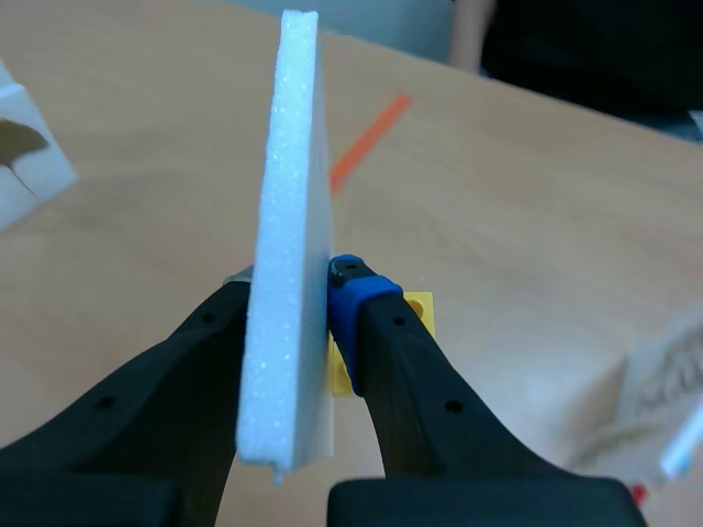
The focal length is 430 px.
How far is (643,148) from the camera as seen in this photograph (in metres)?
0.502

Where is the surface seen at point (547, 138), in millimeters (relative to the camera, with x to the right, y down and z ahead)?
(222, -144, 501)

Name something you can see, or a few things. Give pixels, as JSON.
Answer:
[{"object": "small yellow block", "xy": [417, 313]}]

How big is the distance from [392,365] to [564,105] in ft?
1.895

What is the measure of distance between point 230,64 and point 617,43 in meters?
0.540

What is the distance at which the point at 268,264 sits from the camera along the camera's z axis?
0.236 feet

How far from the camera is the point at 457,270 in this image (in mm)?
376

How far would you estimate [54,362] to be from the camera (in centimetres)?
30.2

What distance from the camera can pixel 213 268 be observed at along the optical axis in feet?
1.180

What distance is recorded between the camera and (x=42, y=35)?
22.59 inches

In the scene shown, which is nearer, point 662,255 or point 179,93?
point 662,255

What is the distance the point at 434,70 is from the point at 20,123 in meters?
0.469

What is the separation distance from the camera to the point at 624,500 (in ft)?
0.152

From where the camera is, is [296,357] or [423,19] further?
[423,19]

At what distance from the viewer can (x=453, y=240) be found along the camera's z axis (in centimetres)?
39.6

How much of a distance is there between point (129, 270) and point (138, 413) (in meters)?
0.330

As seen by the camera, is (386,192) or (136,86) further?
(136,86)

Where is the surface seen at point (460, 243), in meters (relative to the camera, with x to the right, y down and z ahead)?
(0.094, -0.017, 0.395)
